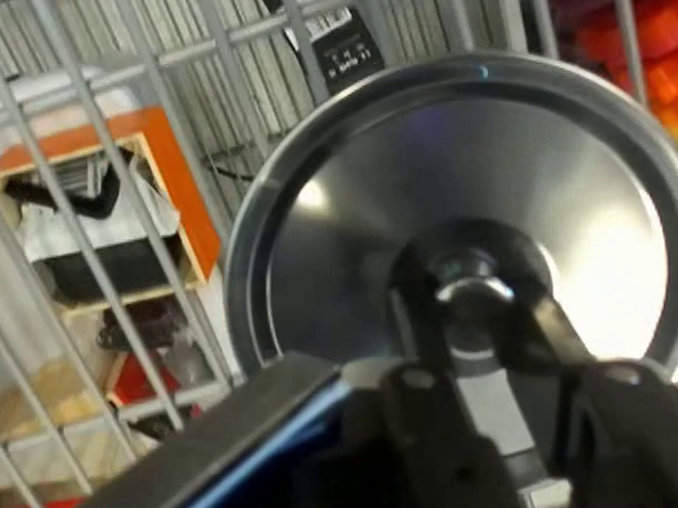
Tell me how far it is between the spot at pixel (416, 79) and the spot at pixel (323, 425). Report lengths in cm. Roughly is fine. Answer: Measured in 3D, the distance from the spot at pixel (416, 79) to the spot at pixel (323, 425) is 9 cm.
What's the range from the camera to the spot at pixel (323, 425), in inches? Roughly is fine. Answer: Along the camera's viewing axis, the spot at pixel (323, 425) is 5 in out.
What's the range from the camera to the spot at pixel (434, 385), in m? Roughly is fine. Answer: Relative to the camera, the spot at pixel (434, 385) sits at a depth of 0.12 m.
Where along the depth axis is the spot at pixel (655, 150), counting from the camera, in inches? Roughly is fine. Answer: The estimated depth of the spot at pixel (655, 150) from the camera is 7 in.
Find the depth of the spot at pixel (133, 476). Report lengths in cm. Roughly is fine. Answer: Relative to the camera, the spot at pixel (133, 476) sits at a depth of 10 cm.
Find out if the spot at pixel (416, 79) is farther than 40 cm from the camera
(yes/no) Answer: no
